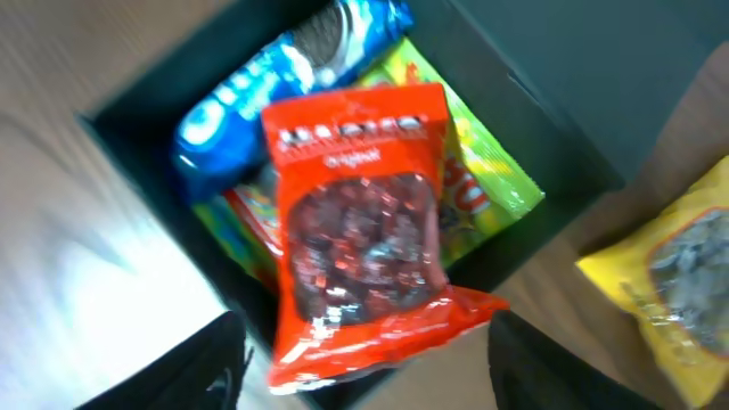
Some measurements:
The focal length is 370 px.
Printing this photo line by line beginning at the top, would the blue Oreo packet at column 314, row 60 start printing earlier than the yellow snack packet at column 658, row 272?
yes
If the yellow snack packet at column 658, row 272 and the blue Oreo packet at column 314, row 60 were both pushed leftward across the camera's view, which of the yellow snack packet at column 658, row 272 or the blue Oreo packet at column 314, row 60 would be in the lead?
the blue Oreo packet
Trading the positions of the blue Oreo packet at column 314, row 60 and the yellow snack packet at column 658, row 272, which of them, the yellow snack packet at column 658, row 272 or the blue Oreo packet at column 314, row 60, moves to the right?
the blue Oreo packet
If you index the photo as a matrix with rows counted from the top, does the yellow snack packet at column 658, row 272 sit in a later row than the blue Oreo packet at column 314, row 60?
yes
